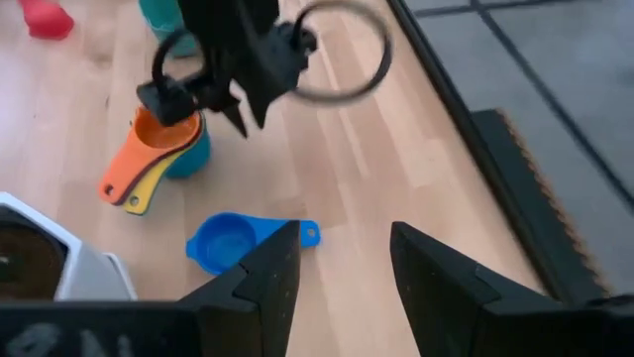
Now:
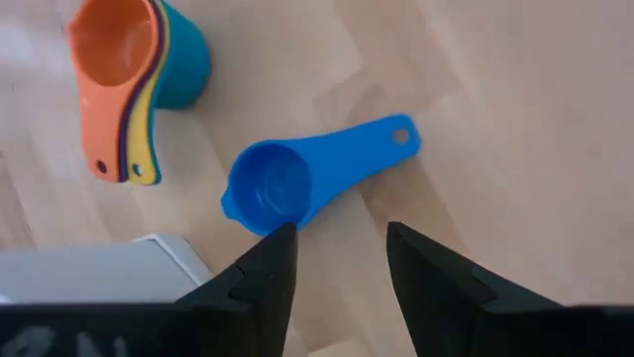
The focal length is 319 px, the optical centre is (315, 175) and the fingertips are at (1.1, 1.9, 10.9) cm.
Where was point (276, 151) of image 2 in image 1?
[235, 223]
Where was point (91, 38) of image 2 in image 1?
[152, 117]
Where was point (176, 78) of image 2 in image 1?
[184, 163]
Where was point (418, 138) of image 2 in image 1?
[319, 237]
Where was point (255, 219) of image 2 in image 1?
[207, 262]
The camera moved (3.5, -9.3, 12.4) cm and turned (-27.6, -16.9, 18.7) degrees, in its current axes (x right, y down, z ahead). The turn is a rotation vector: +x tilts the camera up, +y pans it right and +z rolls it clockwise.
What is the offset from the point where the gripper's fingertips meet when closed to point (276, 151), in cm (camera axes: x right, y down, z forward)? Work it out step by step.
Same point in image 1: (235, 223)
Lens distortion: small
Without the rotation = (235, 223) rotated by (27.6, 16.9, -18.7) degrees = (324, 76)
Shift in y = 76 - 151 = -75 px
Pixels from centre = 76 - 175 = -99 px
Depth = (focal length * move down - pixels from centre * move ahead) / shift = (319 * (-9.3) - (-99) * 12.4) / (-75) = (-2966.7 - (-1227.6)) / (-75) = -1739.1 / (-75) = 23.2 cm
Right of the camera = (x - centre x) * depth / focal length = (276 - 315) * 23.2 / 319 = -2.8 cm
Down from the camera = (y - centre y) * depth / focal length = (151 - 175) * 23.2 / 319 = -1.7 cm
From the fingertips = (right, down, depth) - fingertips = (-2.8, -1.7, 23.2) - (1.1, 1.9, 10.9) = (-3.9, -3.6, 12.3) cm
Would the fingertips close on that exact spot? no
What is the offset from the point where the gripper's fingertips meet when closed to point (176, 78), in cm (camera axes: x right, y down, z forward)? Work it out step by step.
Same point in image 1: (184, 163)
Lens distortion: small
Without the rotation = (184, 163) rotated by (27.6, 16.9, -18.7) degrees = (254, 34)
Shift in x = 254 - 176 = 78 px
Pixels from centre = 254 - 315 = -61 px
Depth = (focal length * move right - pixels from centre * move ahead) / shift = (319 * 3.5 - (-61) * 12.4) / 78 = (1116.5 - (-756.4)) / 78 = 1872.9 / 78 = 24.0 cm
Right of the camera = (x - centre x) * depth / focal length = (176 - 315) * 24.0 / 319 = -10.5 cm
Down from the camera = (y - centre y) * depth / focal length = (78 - 175) * 24.0 / 319 = -7.3 cm
From the fingertips = (right, down, depth) - fingertips = (-10.5, -7.3, 24.0) - (1.1, 1.9, 10.9) = (-11.6, -9.2, 13.1) cm
Would the fingertips close on that exact spot? no
